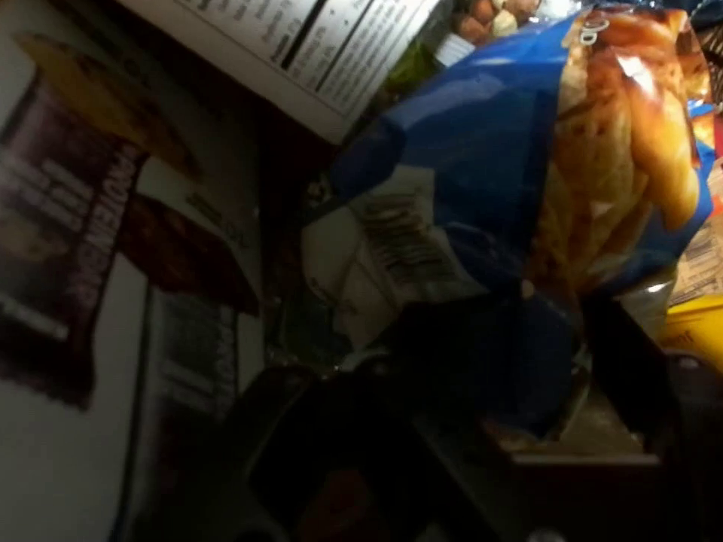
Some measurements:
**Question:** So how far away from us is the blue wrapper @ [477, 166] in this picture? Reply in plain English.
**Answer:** The camera is 13.0 cm from the blue wrapper @ [477, 166].

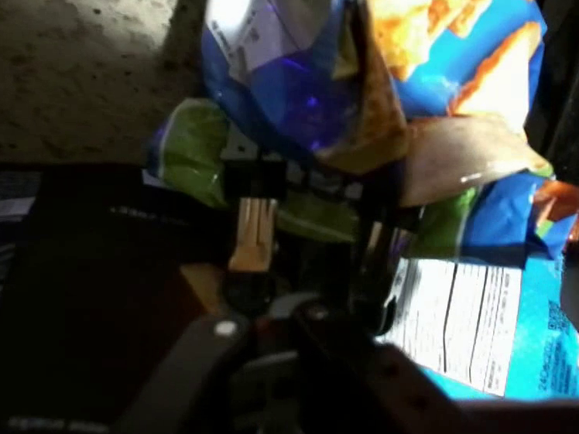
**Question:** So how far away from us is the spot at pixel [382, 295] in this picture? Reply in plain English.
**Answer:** The camera is 20.2 cm from the spot at pixel [382, 295].

